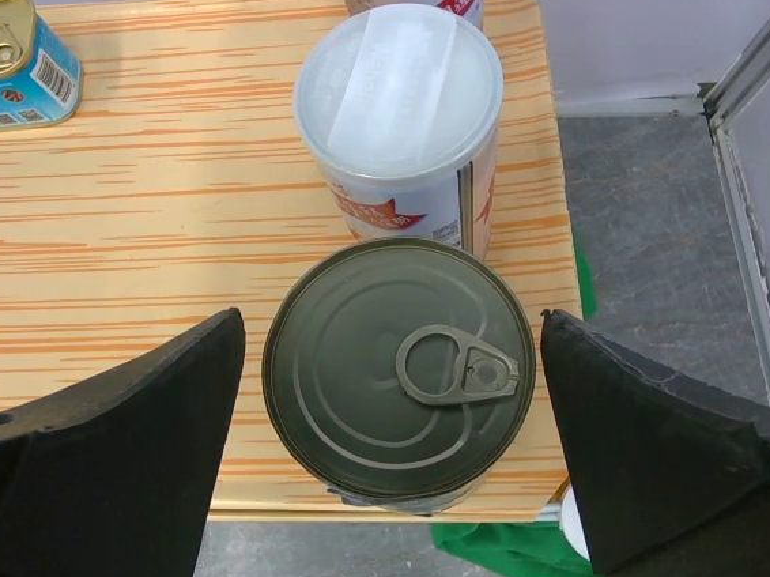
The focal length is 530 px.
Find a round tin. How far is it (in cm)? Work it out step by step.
Location: (399, 368)
Opposite edges: (310, 471), (487, 268)
Size in the image = sqrt((487 - 310)^2 + (471 - 268)^2) = 269 px
Actual size: about 7.4 cm
Depth = focal length * actual size / size in the image = 530 * 7.4 / 269 = 14.6 cm
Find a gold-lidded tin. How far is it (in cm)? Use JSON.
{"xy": [21, 74], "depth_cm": 27.8}
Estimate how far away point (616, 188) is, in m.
0.62
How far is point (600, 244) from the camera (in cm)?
60.2
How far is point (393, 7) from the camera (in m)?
0.17
